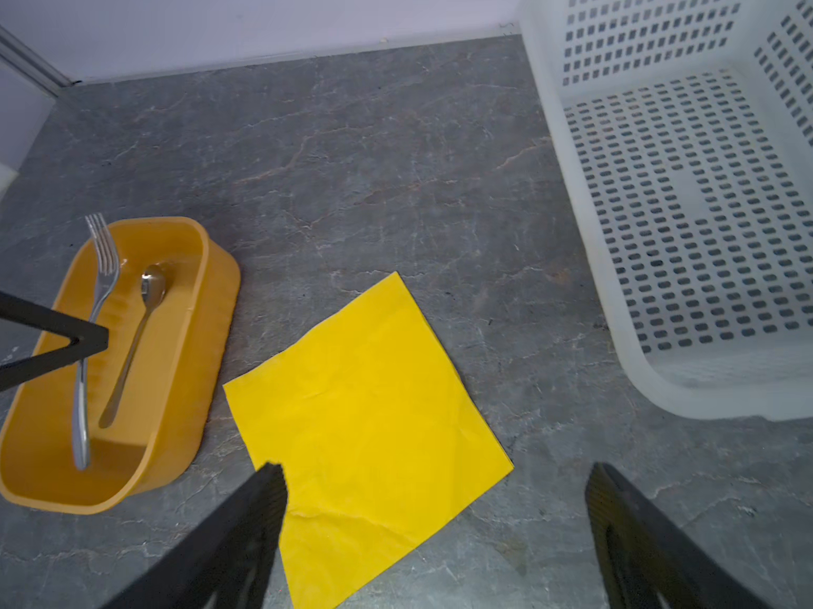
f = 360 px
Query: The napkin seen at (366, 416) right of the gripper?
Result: No.
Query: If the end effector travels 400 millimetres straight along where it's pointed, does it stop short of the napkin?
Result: No.
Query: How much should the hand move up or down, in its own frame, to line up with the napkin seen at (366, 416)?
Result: Down 157 millimetres.
